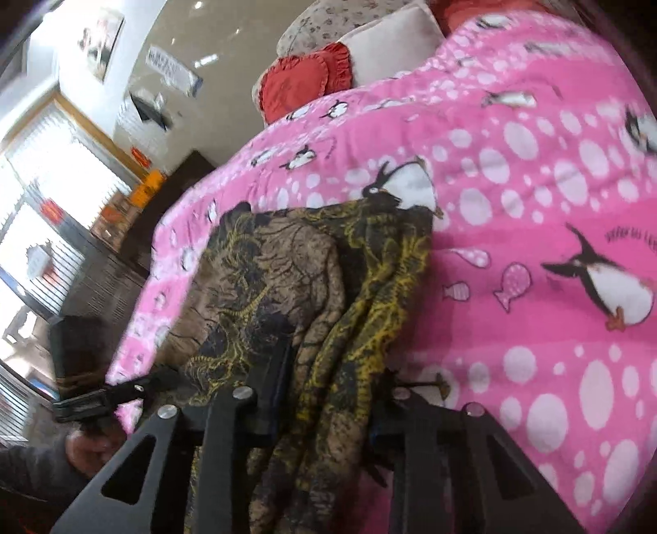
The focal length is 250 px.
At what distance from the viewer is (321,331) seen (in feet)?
0.330

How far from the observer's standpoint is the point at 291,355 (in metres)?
0.101

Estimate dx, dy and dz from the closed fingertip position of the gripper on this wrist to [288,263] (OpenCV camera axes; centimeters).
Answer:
(-1.7, -4.5, 0.1)

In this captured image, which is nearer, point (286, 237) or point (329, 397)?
point (329, 397)

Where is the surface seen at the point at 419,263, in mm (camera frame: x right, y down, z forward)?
(41, -7, 96)

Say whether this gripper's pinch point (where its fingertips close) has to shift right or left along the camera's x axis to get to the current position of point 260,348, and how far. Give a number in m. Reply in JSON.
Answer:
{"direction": "left", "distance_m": 0.030}

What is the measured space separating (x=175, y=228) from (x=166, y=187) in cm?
138.9

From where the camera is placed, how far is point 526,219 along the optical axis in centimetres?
8.4

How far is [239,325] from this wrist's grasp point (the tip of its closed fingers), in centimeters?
5.1

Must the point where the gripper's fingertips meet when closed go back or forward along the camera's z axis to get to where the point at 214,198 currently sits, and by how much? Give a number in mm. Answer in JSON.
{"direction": "forward", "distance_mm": 214}

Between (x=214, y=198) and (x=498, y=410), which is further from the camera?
(x=214, y=198)

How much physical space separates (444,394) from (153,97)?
84.70 inches

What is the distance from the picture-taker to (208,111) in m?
1.245

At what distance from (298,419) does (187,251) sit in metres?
0.392

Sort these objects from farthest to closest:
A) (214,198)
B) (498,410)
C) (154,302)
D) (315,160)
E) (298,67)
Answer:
1. (298,67)
2. (154,302)
3. (214,198)
4. (315,160)
5. (498,410)

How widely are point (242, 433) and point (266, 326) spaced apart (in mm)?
63

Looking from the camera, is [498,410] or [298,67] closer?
[498,410]

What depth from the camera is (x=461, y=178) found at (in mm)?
114

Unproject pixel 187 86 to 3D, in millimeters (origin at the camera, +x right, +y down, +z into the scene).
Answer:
(-824, -1228, 1076)

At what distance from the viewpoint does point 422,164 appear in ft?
0.432

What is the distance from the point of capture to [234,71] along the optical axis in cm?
96.2

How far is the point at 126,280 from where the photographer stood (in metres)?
1.946

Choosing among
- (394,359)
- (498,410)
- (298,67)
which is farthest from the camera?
(298,67)

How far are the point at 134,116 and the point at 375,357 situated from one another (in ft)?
8.069

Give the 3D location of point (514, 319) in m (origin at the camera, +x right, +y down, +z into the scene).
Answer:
(0.075, 0.015, 0.074)

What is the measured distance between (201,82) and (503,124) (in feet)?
5.490

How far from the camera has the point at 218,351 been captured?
148mm
